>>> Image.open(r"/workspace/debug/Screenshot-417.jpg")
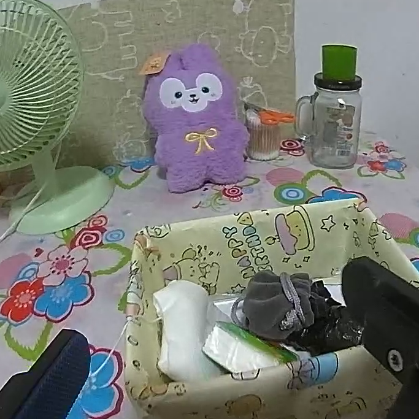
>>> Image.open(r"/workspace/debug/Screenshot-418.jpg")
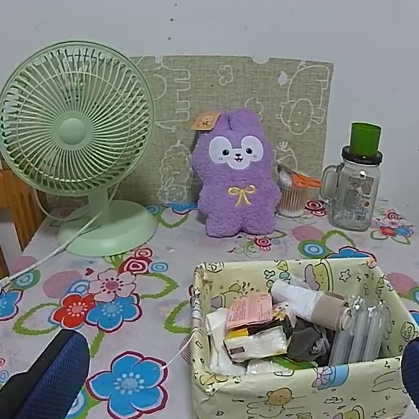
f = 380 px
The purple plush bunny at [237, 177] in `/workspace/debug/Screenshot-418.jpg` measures thirteen centimetres across.
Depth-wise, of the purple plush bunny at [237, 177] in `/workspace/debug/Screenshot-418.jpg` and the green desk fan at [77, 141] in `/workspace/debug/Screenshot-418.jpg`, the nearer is the green desk fan.
